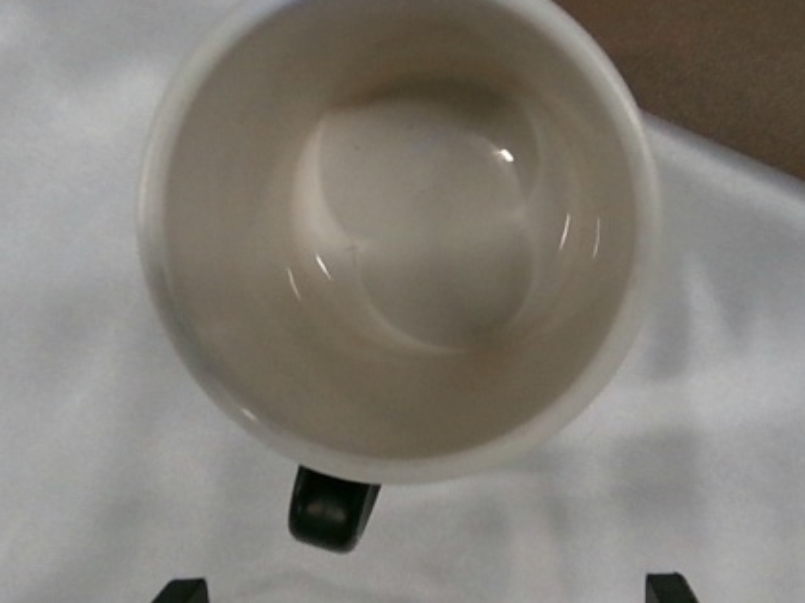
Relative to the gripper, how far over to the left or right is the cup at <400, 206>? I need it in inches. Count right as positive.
-0.5

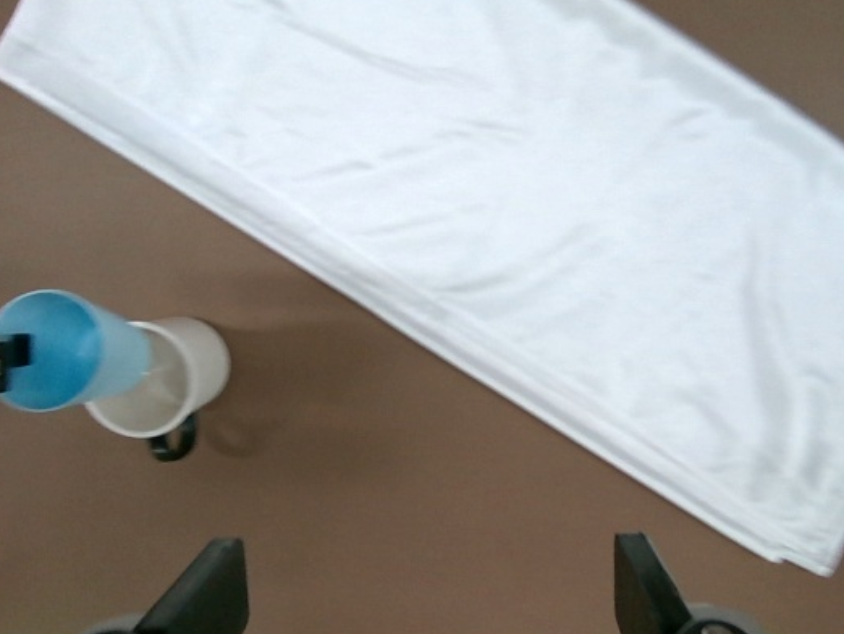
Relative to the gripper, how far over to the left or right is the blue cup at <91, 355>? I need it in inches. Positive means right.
-8.6

